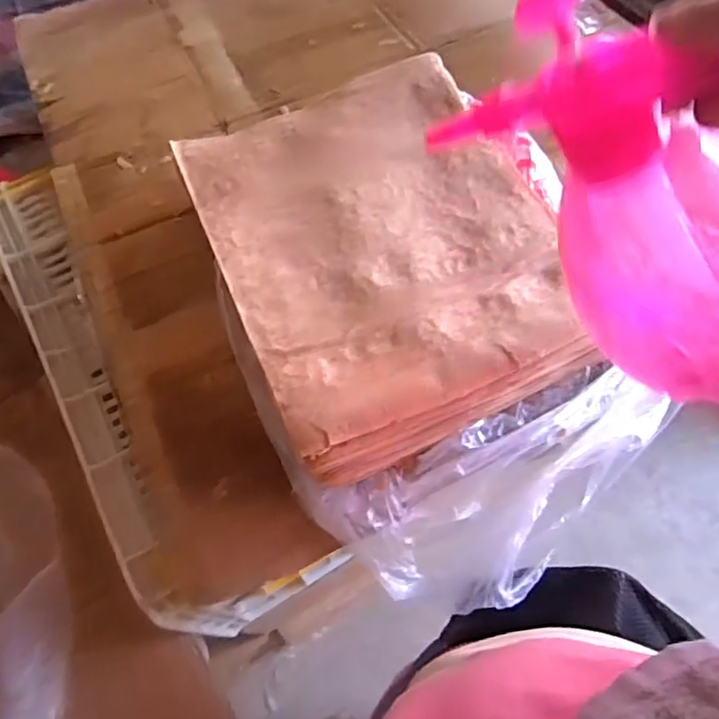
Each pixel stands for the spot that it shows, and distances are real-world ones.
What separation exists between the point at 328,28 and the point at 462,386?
26.25 inches

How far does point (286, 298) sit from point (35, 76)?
23.25 inches

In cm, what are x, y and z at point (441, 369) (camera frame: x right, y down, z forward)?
(6.7, 0.8, 47.3)

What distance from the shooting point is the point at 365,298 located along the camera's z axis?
52.1cm

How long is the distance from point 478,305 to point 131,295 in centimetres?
36.3

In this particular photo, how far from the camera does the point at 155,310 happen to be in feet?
2.019

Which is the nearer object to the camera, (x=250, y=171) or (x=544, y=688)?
(x=544, y=688)

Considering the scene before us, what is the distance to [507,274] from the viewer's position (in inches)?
20.90

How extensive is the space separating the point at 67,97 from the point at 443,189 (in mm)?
544

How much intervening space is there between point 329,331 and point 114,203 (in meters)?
0.332

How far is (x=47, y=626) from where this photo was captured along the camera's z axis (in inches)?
21.12

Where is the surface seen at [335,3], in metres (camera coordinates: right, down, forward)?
(-0.037, -0.547, 0.888)

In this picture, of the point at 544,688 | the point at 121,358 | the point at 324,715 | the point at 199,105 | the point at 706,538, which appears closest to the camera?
the point at 544,688

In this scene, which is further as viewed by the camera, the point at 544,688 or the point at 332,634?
the point at 332,634

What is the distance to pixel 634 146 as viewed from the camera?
294 mm

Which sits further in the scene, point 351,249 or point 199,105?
point 199,105

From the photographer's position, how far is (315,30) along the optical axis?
34.42 inches

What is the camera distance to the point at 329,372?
47.8 cm

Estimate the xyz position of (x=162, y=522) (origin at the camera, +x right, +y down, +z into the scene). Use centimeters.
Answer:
(-17.5, 14.5, 51.4)

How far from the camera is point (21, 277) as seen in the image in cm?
66.2

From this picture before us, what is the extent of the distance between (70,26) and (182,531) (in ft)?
2.786

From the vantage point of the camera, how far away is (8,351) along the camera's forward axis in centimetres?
73.8

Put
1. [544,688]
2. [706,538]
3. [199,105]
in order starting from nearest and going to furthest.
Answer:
[544,688]
[199,105]
[706,538]
